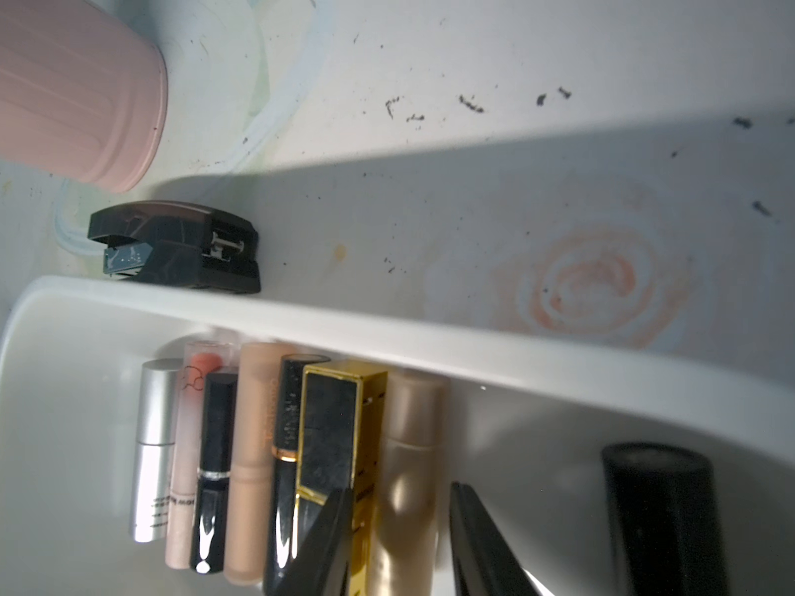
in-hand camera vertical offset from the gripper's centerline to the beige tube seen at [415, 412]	Up by 0.9 in
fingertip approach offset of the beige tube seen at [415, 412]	0.3 in
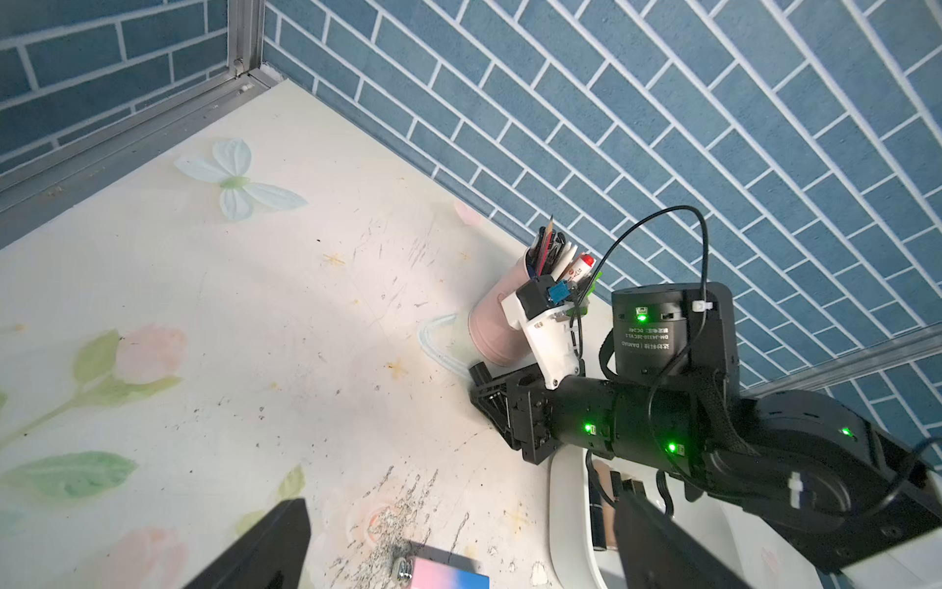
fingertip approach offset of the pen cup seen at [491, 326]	11.0 in
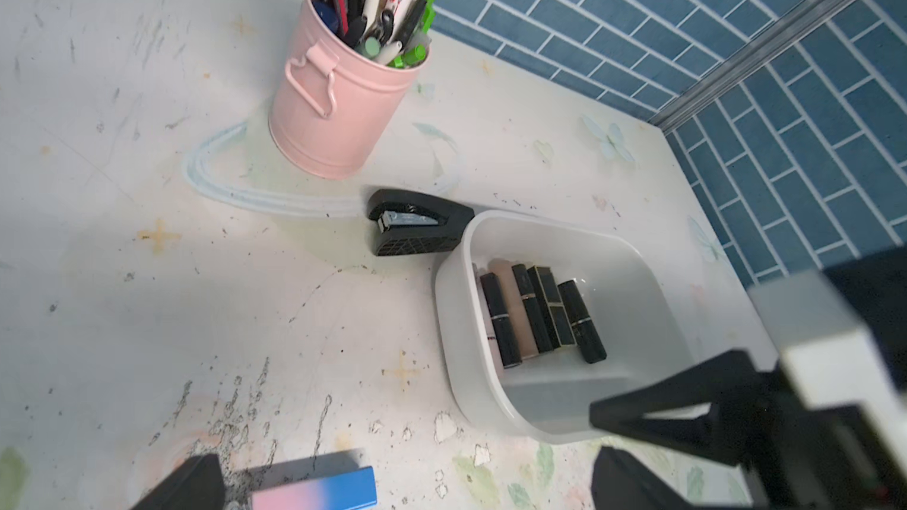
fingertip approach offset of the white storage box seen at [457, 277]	7.2 in
